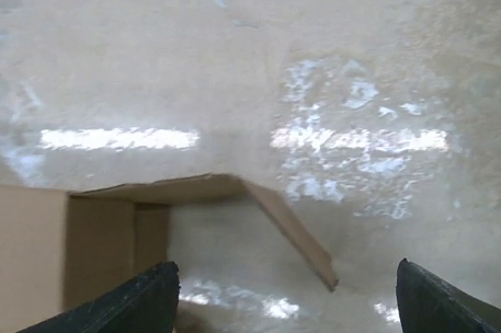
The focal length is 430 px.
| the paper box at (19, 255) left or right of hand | Left. |
